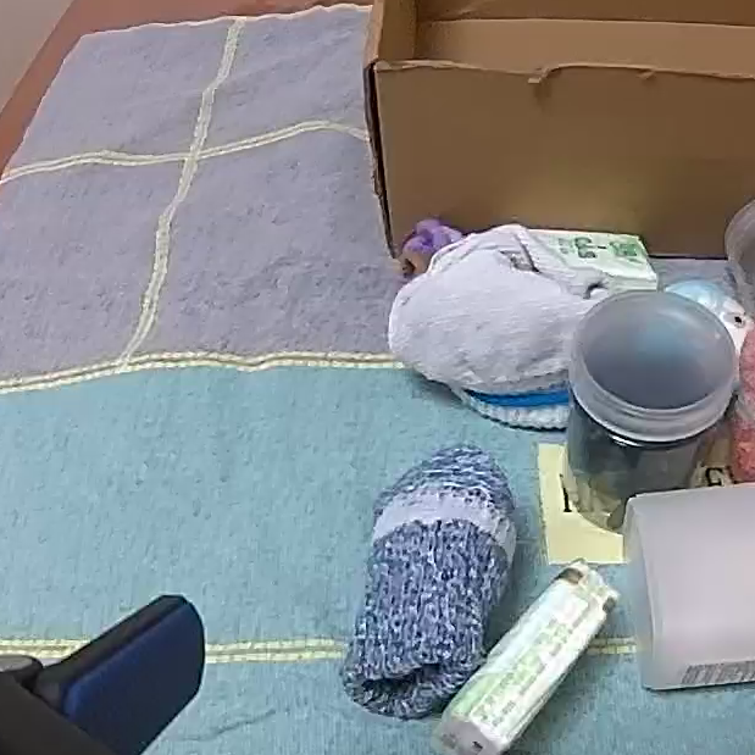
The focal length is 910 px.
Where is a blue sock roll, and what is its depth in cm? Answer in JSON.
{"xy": [431, 595], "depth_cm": 25.1}
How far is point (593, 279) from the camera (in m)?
0.325
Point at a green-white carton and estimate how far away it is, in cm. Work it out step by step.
Pixel: (529, 662)
Opposite edges: (495, 644), (555, 692)
Apparent span = sqrt((555 - 495)**2 + (692 - 644)**2) = 77 px
True span ~ 2.2 cm
Distance = focal length * true span / apparent span = 910 * 2.2 / 77 = 26.0 cm
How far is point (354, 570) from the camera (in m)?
0.312
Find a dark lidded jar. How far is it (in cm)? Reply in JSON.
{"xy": [651, 388], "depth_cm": 27.3}
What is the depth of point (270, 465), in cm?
33.8
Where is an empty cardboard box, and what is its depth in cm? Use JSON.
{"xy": [694, 107], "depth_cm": 32.9}
